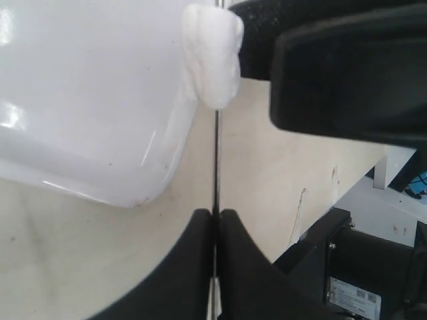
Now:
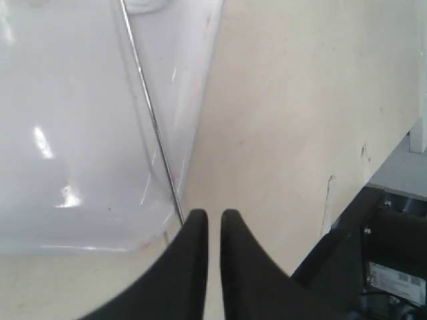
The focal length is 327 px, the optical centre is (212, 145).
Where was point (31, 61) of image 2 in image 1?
[69, 8]
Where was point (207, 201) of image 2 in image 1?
[196, 180]
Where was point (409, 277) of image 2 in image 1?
[366, 293]
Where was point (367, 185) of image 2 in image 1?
[334, 206]
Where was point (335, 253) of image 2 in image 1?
[301, 262]
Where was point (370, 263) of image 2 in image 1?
[331, 279]
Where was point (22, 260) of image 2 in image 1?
[27, 190]
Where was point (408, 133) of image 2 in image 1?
[373, 168]
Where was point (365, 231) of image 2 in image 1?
[330, 245]
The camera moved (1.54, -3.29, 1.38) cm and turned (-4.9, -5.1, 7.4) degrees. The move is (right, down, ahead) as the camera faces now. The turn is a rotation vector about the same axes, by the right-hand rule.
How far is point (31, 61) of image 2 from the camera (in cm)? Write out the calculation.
Same point in image 1: (69, 8)
Lens distortion: small
Corrected for the turn = (69, 8) rotated by (4.9, 5.1, -7.4) degrees = (80, -2)
Shift in y = -2 - 61 = -63 px
Pixels from centre = -2 - 145 = -147 px
Depth = (focal length * move down - pixels from centre * move ahead) / shift = (327 * (-3.29) - (-147) * 1.38) / (-63) = (-1075.83 - (-202.86)) / (-63) = -872.97 / (-63) = 13.9 cm
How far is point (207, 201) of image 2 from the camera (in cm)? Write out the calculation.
Same point in image 1: (196, 180)
Lens distortion: small
Corrected for the turn = (196, 180) rotated by (4.9, 5.1, -7.4) degrees = (228, 152)
Shift in y = 152 - 201 = -49 px
Pixels from centre = 152 - 145 = 7 px
Depth = (focal length * move down - pixels from centre * move ahead) / shift = (327 * (-3.29) - 7 * 1.38) / (-49) = (-1075.83 - 9.66) / (-49) = -1085.49 / (-49) = 22.2 cm
